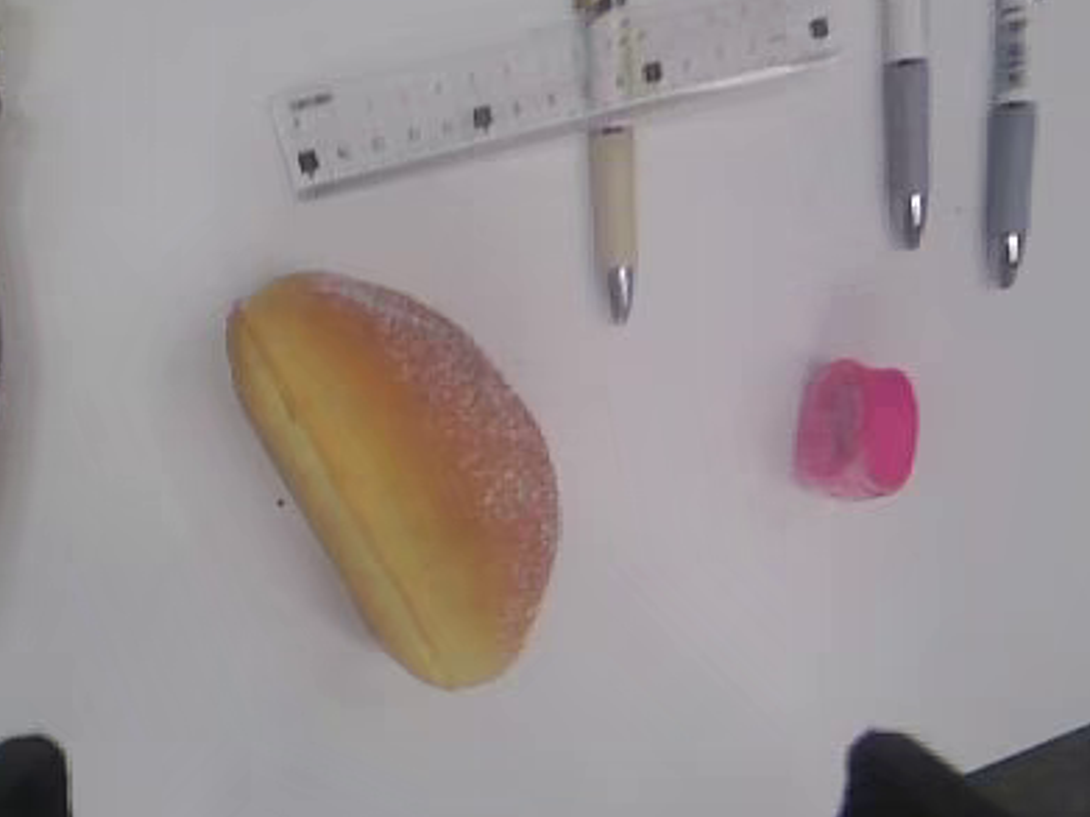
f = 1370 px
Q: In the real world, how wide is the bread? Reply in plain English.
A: A grasp on the bread requires a jaw opening of about 5.8 cm.
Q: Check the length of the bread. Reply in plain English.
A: The maximum extent of the bread is roughly 10.7 cm.
